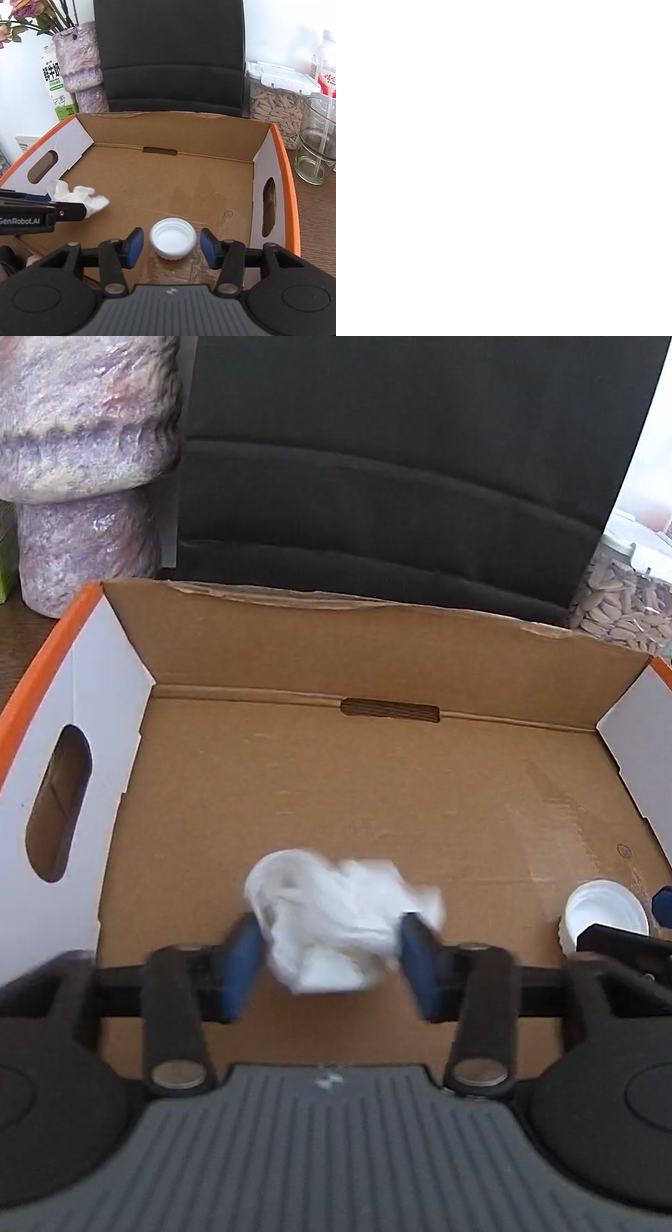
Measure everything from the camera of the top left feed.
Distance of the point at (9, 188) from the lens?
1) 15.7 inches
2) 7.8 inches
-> 2
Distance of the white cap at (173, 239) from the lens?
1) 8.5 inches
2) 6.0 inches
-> 2
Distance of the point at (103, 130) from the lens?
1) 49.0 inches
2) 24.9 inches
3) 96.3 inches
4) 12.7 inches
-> 4
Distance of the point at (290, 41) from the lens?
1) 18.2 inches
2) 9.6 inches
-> 2
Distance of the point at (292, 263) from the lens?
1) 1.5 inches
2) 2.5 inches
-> 2
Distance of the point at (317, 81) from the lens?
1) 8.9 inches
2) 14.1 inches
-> 1
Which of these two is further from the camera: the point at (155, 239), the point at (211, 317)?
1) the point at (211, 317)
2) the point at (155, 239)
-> 2
